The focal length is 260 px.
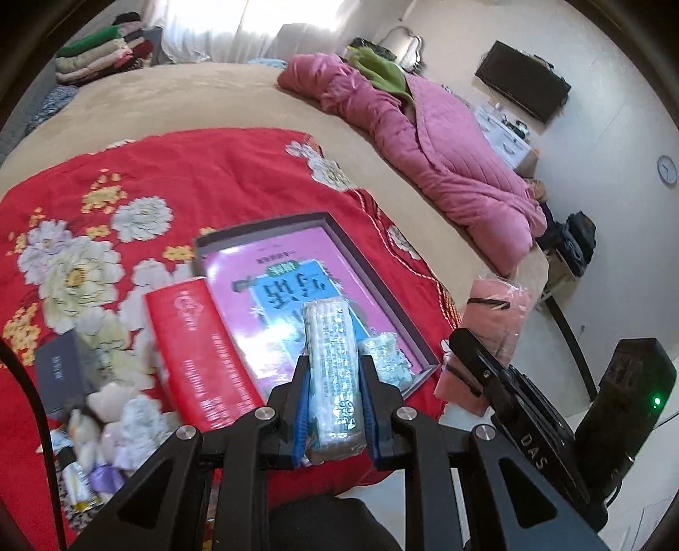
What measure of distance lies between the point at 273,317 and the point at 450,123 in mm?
899

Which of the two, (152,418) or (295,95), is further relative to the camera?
(295,95)

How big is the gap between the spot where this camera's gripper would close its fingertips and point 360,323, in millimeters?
232

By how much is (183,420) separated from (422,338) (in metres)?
0.305

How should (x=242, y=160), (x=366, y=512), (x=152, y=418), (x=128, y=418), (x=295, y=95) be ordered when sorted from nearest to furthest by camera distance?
(x=128, y=418), (x=152, y=418), (x=366, y=512), (x=242, y=160), (x=295, y=95)

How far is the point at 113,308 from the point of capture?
0.234m

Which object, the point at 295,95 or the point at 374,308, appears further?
the point at 295,95

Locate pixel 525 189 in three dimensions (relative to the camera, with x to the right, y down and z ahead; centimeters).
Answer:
(73.7, -42.0, 76.0)

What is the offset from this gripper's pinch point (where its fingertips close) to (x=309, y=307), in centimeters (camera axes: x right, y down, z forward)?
(-1.4, -2.9, 0.0)

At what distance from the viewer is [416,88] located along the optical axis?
2.520ft

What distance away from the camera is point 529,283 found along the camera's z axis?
69.3 centimetres

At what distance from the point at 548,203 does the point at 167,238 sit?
7.877ft

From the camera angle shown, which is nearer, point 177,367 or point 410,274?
point 177,367

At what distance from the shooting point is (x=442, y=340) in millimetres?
395

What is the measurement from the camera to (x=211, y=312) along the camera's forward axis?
0.211 metres

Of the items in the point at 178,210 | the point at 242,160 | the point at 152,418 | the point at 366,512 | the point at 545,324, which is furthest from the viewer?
the point at 545,324

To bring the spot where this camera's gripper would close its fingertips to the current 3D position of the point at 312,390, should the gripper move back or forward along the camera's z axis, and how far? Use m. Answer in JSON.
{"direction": "back", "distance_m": 0.025}

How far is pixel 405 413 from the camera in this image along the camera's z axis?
0.078 metres

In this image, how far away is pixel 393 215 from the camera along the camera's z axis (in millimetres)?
556

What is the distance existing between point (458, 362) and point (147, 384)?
29.7 cm

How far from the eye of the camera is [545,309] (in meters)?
1.765

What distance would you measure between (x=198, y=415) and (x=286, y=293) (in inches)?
8.17

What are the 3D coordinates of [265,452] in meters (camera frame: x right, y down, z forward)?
(-0.022, 0.047, 0.066)

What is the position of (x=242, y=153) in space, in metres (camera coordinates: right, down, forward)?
(-0.197, -0.297, 0.458)

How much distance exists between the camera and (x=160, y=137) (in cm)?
41.0

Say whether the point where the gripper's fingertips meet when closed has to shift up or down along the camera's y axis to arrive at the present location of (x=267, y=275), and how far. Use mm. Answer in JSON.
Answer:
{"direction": "up", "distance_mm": 63}

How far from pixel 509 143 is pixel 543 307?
1.412 metres
